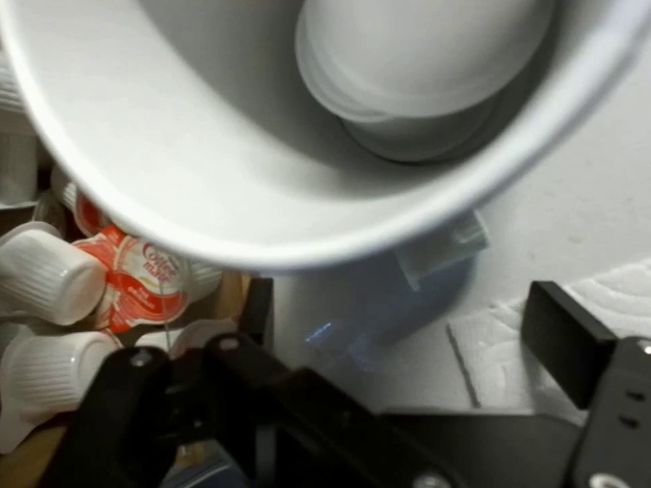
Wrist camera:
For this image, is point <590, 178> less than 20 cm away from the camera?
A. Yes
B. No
A
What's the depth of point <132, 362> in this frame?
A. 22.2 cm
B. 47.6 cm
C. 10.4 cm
C
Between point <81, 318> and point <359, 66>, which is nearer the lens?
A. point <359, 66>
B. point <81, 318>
A
